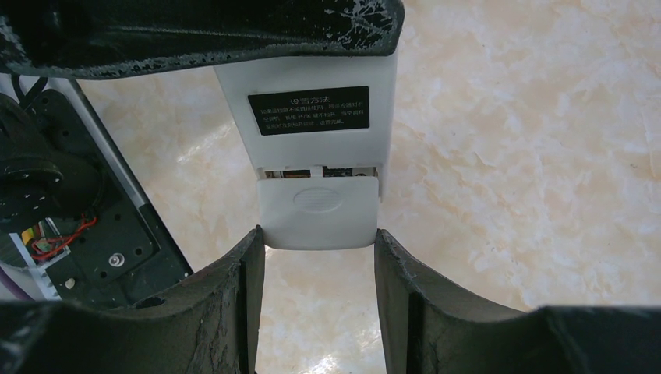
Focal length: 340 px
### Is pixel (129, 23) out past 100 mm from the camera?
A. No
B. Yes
A.

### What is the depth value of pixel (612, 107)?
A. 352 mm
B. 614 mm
A.

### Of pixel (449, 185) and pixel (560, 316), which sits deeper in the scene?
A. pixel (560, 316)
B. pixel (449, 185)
B.

